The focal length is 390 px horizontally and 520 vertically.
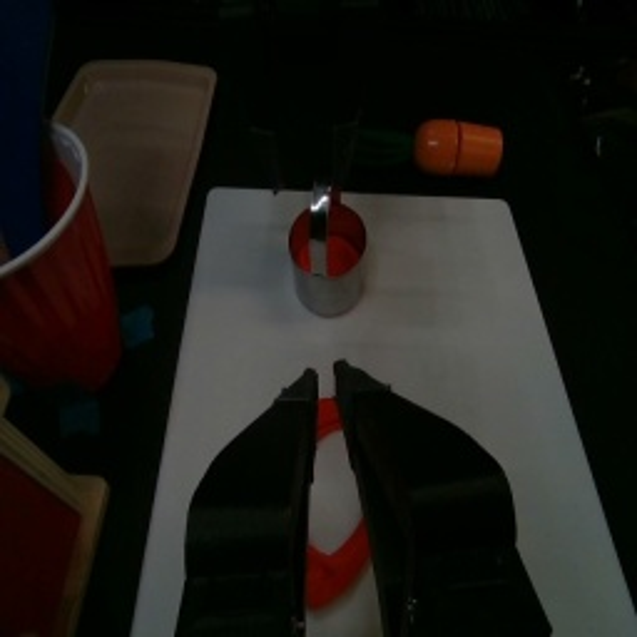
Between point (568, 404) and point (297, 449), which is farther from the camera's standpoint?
point (568, 404)

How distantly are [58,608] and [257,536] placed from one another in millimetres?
197

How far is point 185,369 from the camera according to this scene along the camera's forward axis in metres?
0.276

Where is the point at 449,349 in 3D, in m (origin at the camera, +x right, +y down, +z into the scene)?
(0.097, 0.017, 0.290)

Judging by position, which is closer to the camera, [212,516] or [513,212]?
[212,516]

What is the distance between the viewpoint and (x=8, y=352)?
199mm

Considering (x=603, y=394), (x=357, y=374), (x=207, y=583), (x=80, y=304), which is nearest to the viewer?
(x=207, y=583)

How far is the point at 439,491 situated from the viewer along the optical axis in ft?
0.237

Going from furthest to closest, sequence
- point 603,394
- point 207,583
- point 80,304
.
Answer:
point 603,394 → point 80,304 → point 207,583

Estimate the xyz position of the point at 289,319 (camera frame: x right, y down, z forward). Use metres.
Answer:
(-0.022, 0.000, 0.298)

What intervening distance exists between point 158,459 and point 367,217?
22.3cm

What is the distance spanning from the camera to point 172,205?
34.6cm

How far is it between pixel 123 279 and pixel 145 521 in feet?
0.488

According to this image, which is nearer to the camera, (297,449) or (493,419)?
(297,449)

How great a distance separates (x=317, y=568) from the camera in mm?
214

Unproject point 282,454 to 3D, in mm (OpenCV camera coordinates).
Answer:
(-8, 22, 86)

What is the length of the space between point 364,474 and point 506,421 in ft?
0.617

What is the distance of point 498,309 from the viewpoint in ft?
1.009

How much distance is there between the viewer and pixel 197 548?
0.069m

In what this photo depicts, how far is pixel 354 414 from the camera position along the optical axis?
0.113m

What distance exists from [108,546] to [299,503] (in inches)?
7.93

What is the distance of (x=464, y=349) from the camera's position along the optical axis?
0.290m

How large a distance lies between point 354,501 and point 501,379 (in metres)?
0.128
